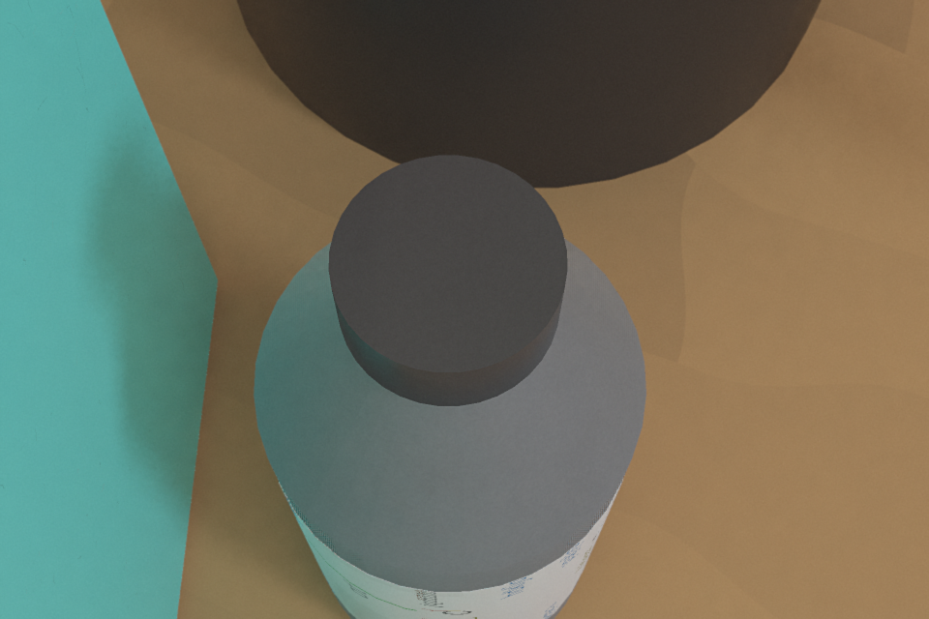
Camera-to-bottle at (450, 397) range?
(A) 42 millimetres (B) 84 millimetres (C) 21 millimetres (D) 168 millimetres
D
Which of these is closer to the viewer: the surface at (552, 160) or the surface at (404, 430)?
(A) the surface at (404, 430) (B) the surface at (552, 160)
A
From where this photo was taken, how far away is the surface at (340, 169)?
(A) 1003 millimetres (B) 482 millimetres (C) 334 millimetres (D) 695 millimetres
C
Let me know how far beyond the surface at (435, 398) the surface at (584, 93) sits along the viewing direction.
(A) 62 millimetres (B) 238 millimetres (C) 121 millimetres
C
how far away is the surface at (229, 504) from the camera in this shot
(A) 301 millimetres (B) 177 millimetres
A
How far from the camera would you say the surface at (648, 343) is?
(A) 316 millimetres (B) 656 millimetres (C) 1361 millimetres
A
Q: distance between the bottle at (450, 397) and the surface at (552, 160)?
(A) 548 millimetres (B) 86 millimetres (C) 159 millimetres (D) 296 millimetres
C
